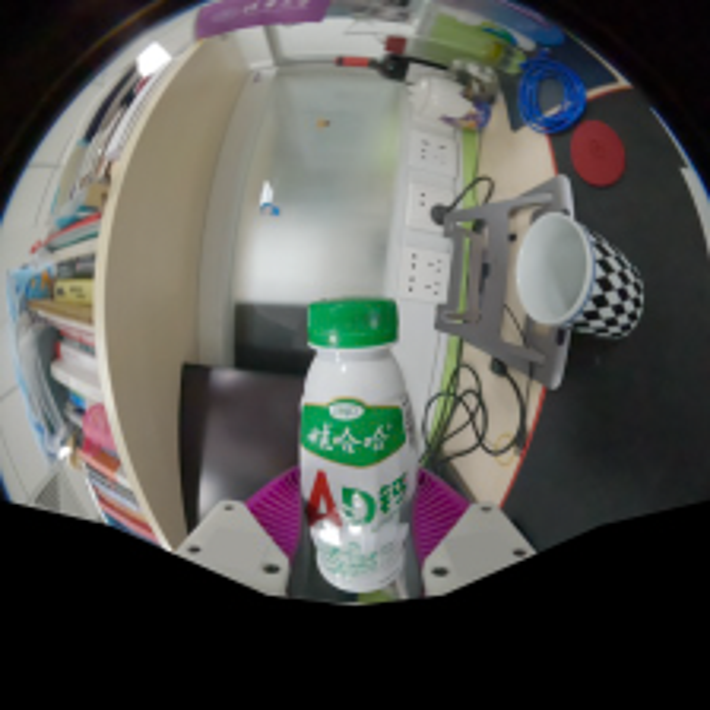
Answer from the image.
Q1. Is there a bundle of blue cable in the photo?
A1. Yes, there is.

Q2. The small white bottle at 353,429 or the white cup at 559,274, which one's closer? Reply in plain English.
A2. The small white bottle.

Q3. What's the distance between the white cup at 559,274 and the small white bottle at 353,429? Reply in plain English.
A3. 202 mm or so.

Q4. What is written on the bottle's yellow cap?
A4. The cap is green, not yellow.

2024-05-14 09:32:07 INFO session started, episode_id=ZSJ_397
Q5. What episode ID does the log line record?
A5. The log line records the episode ID ZSJ_397.

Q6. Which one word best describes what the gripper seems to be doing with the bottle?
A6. Grasping

